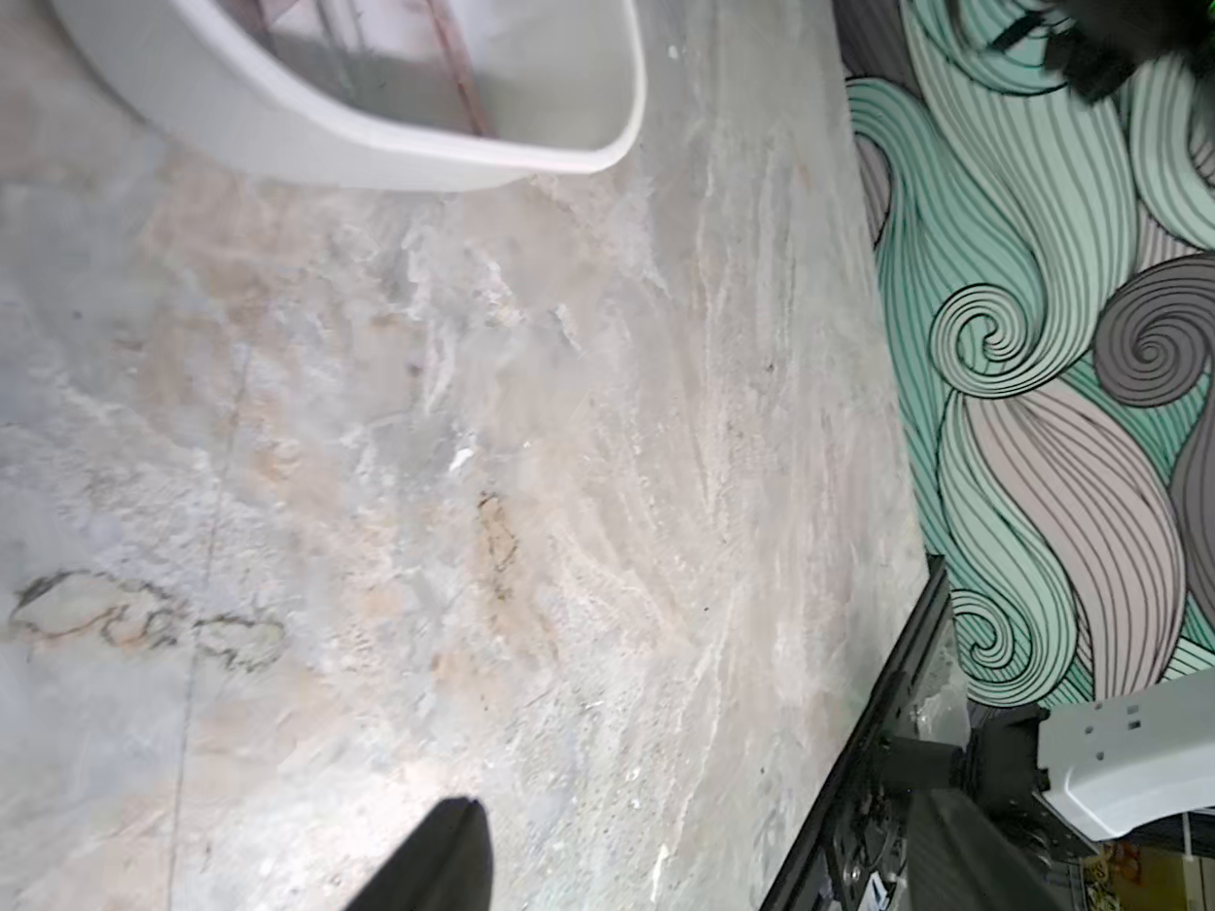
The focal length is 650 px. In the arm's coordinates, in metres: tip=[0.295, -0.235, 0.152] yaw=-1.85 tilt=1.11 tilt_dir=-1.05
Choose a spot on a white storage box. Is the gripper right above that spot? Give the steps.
White storage box: at (482, 83)
Spot straight below the gripper: (260, 733)
Offset right in the image ≈ 0.046 m
Offset up in the image ≈ 0.224 m
Image right, in the arm's axes = (cos(yaw), sin(yaw)) = (cos(-1.85), sin(-1.85)) = (-0.276, -0.961)
Image up, in the arm's axes = (-sin(yaw), cos(yaw)) = (0.961, -0.276)
Move = offset right × image right + offset up × image up = 0.046 × (-0.276, -0.961) + 0.224 × (0.961, -0.276) = (0.203, -0.106) m
New position = tip + move = (0.295, -0.235) + (0.203, -0.106) = (0.498, -0.341) m
Distance to move = √(0.203² + (-0.106)²) = 0.229 m
Lined up (within 0.02 m)? 0.229 ≥ 0.02, so no
